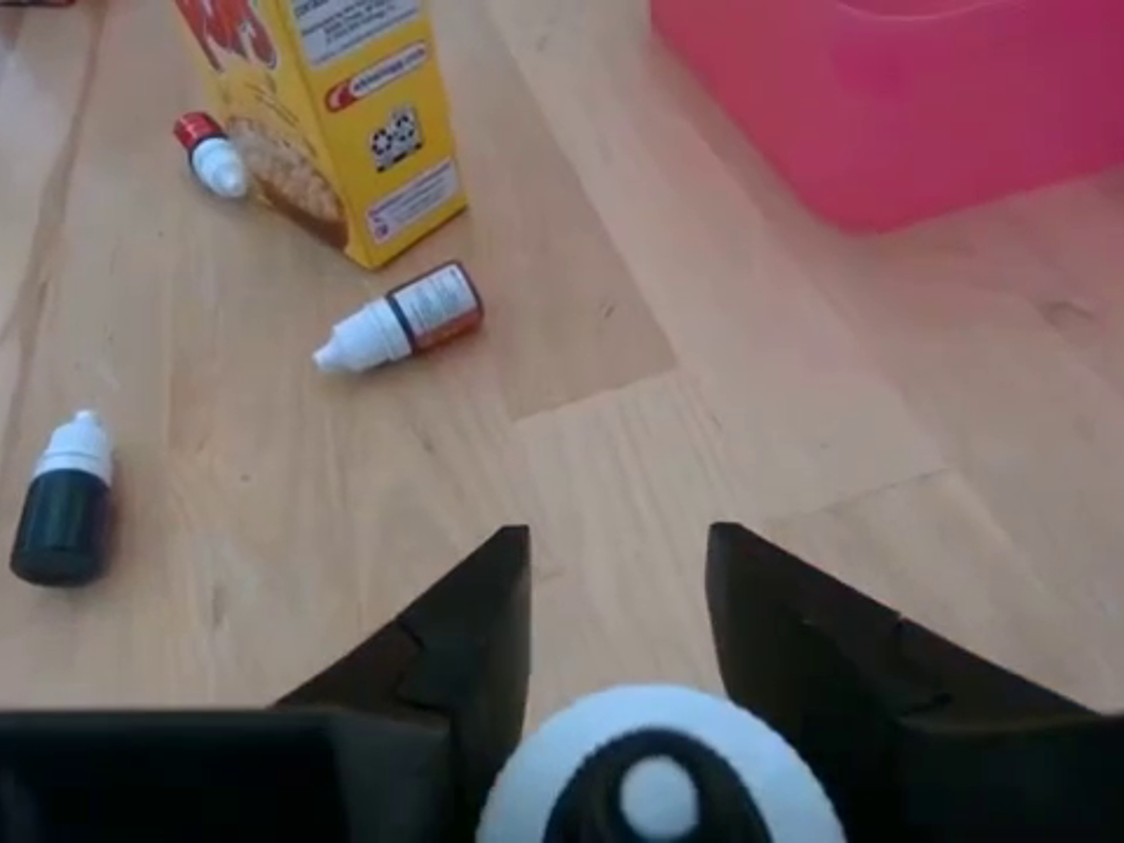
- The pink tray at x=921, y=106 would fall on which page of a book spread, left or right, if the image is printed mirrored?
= left
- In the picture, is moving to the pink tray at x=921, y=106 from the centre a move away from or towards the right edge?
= towards
